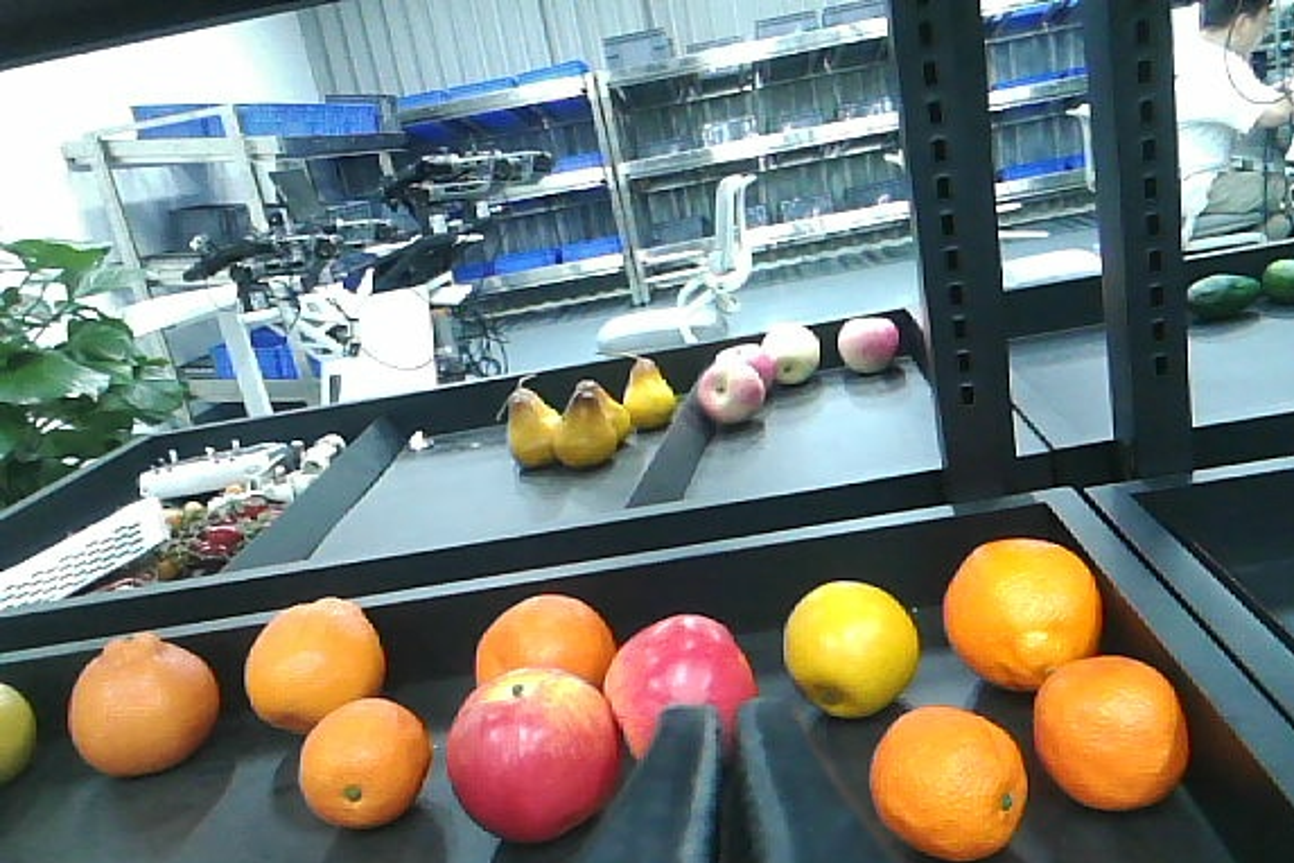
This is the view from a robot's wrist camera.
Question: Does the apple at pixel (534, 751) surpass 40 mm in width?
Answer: yes

